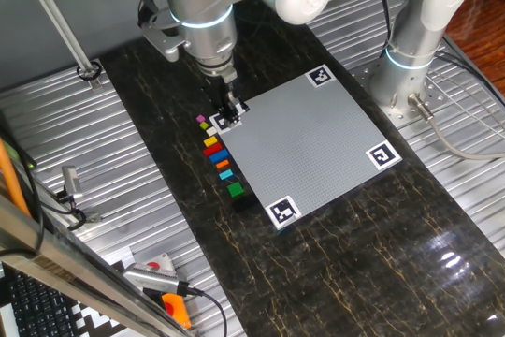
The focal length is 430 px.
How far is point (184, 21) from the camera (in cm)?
68.1
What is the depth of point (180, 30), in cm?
71.1
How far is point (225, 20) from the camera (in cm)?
70.5
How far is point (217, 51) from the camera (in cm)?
73.8
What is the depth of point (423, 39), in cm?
99.4
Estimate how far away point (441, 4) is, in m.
0.892
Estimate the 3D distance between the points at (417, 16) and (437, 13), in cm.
4.4
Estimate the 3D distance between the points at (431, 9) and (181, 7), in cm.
52.3
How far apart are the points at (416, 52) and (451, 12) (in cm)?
12.2
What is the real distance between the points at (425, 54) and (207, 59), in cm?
55.8
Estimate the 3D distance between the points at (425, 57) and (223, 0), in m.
0.568
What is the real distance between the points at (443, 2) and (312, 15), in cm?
37.8
